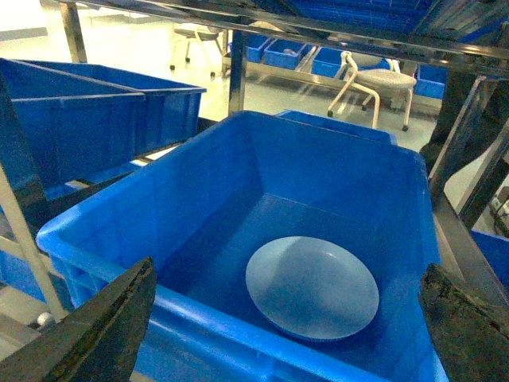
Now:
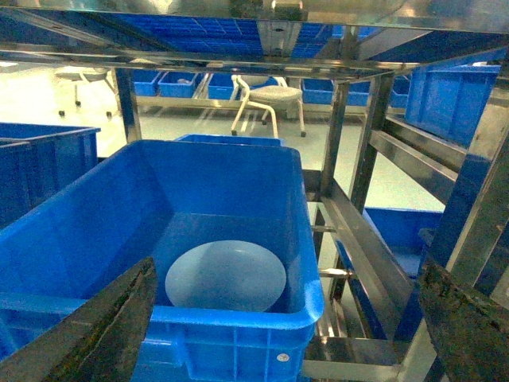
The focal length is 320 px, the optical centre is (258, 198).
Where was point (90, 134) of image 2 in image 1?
[196, 94]
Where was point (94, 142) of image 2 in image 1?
[198, 101]
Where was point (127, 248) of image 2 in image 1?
[213, 220]
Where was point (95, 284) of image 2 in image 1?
[179, 251]
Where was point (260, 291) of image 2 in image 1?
[345, 308]
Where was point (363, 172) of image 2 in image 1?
[483, 190]
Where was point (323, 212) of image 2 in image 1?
hidden
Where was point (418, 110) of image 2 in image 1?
out of view
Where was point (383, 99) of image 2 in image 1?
out of view
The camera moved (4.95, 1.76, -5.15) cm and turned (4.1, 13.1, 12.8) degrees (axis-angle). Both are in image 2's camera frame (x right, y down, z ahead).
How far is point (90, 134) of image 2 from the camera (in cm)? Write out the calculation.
In image 1: (196, 94)
Lens distortion: small
Corrected for the turn = (196, 94) rotated by (-4.1, -13.1, -12.8) degrees = (97, 137)
Parallax in x = 97 − 90 = 7 px, too small to triangulate
Depth ≈ 104.4 cm
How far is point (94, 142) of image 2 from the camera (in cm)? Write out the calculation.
In image 1: (198, 101)
Lens distortion: small
Corrected for the turn = (198, 101) rotated by (-4.1, -13.1, -12.8) degrees = (100, 144)
Parallax in x = 100 − 94 = 6 px, too small to triangulate
Depth ≈ 106.4 cm
